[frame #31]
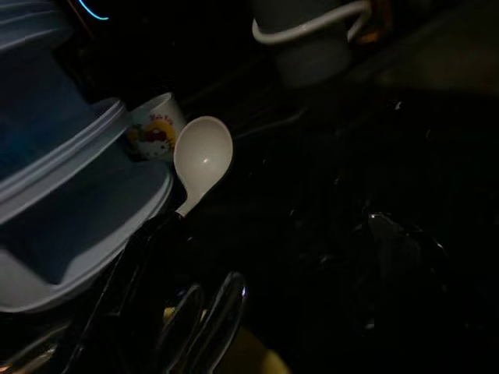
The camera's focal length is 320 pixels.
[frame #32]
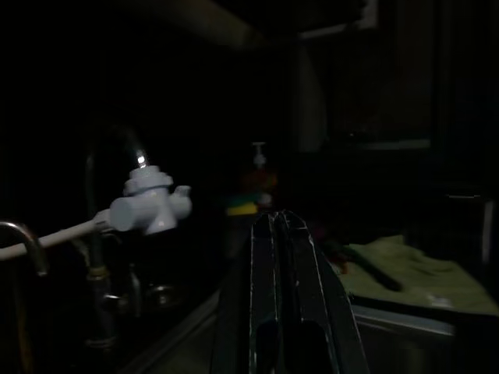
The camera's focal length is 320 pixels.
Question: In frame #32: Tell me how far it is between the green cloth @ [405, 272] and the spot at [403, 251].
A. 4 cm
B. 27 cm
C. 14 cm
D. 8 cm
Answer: D. 8 cm

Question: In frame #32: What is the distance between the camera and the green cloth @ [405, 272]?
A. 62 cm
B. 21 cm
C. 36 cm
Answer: A. 62 cm

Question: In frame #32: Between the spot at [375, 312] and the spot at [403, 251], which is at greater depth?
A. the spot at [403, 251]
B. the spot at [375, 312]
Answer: A. the spot at [403, 251]

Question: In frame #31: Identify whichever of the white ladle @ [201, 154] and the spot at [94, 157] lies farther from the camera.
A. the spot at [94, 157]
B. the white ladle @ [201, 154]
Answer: B. the white ladle @ [201, 154]

